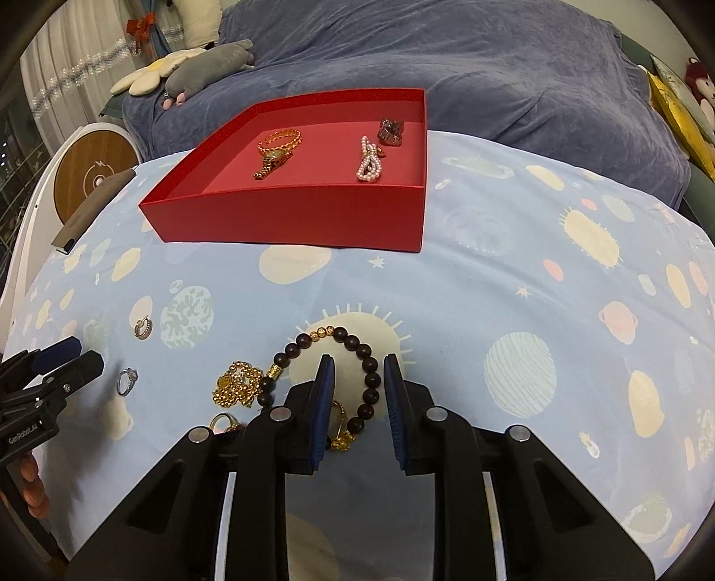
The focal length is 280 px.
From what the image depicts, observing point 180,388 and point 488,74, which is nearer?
point 180,388

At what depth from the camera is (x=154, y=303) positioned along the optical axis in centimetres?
17.5

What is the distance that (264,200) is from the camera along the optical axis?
159 mm

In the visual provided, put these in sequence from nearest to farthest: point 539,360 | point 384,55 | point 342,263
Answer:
point 539,360 → point 342,263 → point 384,55

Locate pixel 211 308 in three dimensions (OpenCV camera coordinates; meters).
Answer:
(-0.098, 0.012, 0.167)

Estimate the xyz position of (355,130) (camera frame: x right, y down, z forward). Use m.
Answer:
(-0.003, -0.198, 0.300)

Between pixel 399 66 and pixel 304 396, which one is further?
pixel 399 66

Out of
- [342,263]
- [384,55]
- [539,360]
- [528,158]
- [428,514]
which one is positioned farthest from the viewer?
[384,55]

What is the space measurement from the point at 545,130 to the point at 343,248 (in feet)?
2.324

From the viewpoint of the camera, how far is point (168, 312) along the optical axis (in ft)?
0.551

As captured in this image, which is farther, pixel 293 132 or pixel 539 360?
pixel 293 132

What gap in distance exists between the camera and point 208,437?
63mm

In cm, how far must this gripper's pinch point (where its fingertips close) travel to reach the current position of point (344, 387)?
1.4

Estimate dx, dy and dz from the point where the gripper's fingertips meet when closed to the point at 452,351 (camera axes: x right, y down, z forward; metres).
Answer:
(0.048, -0.005, 0.005)

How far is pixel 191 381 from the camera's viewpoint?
0.449ft

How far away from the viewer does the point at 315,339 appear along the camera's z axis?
146mm

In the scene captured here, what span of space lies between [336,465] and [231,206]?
168 millimetres

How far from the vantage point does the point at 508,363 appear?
4.99 inches

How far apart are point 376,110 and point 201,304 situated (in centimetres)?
30.3

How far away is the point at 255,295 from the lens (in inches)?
6.66

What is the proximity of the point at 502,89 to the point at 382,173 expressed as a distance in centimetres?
60.0

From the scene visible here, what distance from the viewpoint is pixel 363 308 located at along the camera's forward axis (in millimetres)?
155

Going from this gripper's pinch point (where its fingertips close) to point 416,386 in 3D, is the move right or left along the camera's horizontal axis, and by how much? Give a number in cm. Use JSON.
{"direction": "right", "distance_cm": 2.0}

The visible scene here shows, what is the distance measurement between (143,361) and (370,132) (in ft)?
1.072

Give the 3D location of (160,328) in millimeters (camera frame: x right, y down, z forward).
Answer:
(-143, 28, 161)

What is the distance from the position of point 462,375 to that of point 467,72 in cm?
77.7

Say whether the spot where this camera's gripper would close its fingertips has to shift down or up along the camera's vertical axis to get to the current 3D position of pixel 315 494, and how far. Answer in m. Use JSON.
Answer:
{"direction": "down", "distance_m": 0.057}
